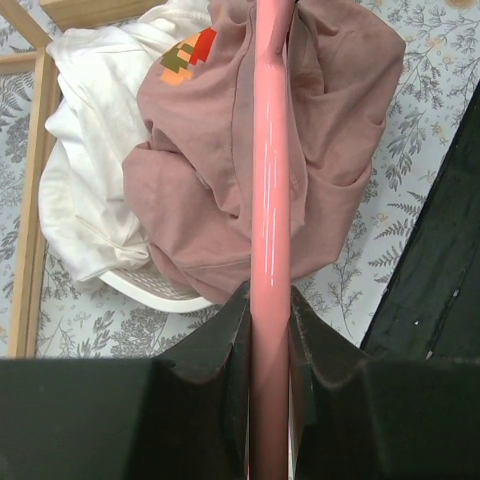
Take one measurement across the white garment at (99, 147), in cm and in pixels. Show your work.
True span ~ 27.0 cm
Edge pixels: (68, 270), (131, 24)
Apparent span = sqrt((131 - 68)**2 + (270 - 24)**2) = 254 px
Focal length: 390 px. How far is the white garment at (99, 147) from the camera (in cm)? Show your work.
Depth = focal length * true span / apparent span = 390 * 27.0 / 254 = 41.5 cm
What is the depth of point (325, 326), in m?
0.098
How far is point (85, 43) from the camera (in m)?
0.402
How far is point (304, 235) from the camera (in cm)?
34.6
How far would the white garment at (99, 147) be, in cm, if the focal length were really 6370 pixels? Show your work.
Depth = focal length * true span / apparent span = 6370 * 27.0 / 254 = 677.1 cm
